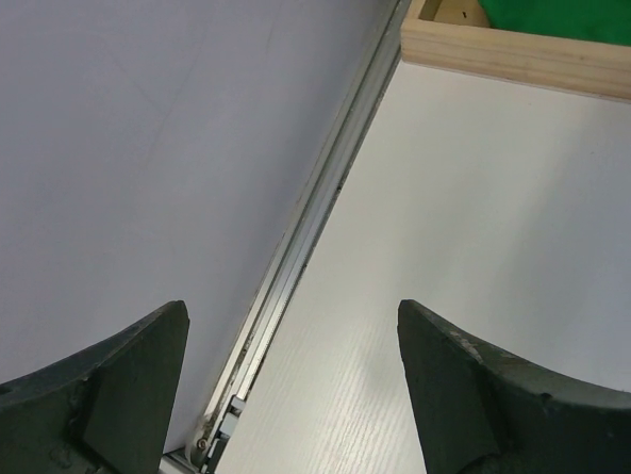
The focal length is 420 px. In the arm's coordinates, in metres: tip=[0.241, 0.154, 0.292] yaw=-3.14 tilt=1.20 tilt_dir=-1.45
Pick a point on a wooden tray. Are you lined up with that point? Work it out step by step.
Wooden tray: at (447, 34)
Spot straight below the gripper: (378, 356)
Error right in the image ≈ 0.095 m
Error up in the image ≈ 0.307 m
Image right, in the arm's axes = (cos(yaw), sin(yaw)) = (cos(-3.14), sin(-3.14)) = (-1.000, -0.002)
Image up, in the arm's axes = (-sin(yaw), cos(yaw)) = (0.002, -1.000)
Move = error right * image right + error up * image up = 0.095 * (-1.000, -0.002) + 0.307 * (0.002, -1.000) = (-0.094, -0.307) m
Target = tip + move = (0.241, 0.154) + (-0.094, -0.307) = (0.147, -0.153) m
Length of the move = sqrt((-0.094)^2 + (-0.307)^2) = 0.321 m
Lined up (within 0.02 m)? 0.321 >= 0.02, so no
